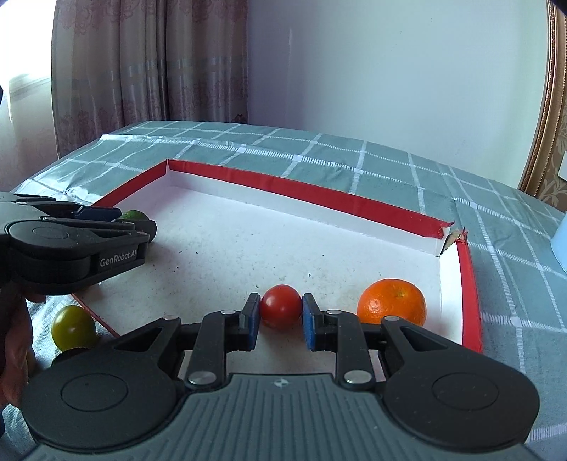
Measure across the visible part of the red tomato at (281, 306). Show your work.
True span ≈ 2.6 cm
Edges: (281, 284), (281, 330)
Span in the image = 330 - 284 = 46 px
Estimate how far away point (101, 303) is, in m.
0.16
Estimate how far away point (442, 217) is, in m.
0.28
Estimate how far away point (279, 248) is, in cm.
22.1
